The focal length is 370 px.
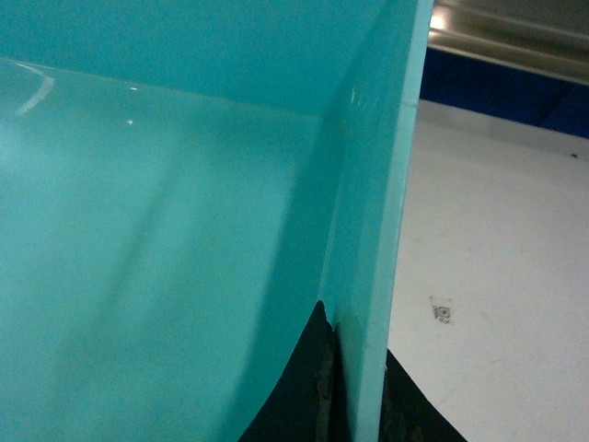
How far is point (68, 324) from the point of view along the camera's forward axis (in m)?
0.155

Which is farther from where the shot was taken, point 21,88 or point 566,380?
point 566,380

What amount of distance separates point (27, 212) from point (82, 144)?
40mm

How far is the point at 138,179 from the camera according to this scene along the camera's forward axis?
0.175m

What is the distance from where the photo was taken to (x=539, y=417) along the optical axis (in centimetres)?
24.7

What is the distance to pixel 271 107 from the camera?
0.607ft

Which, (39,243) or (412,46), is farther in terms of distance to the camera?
(39,243)

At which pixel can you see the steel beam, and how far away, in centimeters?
(515, 41), 28.4 centimeters

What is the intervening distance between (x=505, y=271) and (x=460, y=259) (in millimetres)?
40

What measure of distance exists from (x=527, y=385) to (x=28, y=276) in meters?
0.307

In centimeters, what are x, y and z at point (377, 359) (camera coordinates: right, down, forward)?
(1.3, 2.3, 6.4)

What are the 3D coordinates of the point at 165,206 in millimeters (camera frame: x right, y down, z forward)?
(-63, -10, 172)

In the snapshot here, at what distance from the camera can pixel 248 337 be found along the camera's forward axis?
0.526ft

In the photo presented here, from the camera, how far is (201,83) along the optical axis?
183 millimetres

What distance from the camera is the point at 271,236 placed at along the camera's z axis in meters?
0.172

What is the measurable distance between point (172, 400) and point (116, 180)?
0.334 feet

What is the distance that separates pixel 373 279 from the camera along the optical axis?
0.074 m

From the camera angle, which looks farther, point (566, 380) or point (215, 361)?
point (566, 380)
